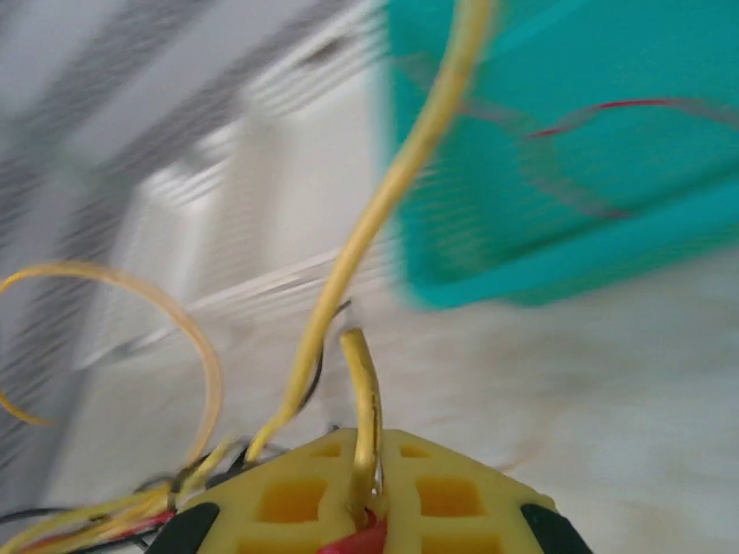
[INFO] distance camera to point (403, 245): 265 mm
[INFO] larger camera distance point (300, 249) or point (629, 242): Point (300, 249)
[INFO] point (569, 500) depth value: 252 mm
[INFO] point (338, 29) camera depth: 524 mm
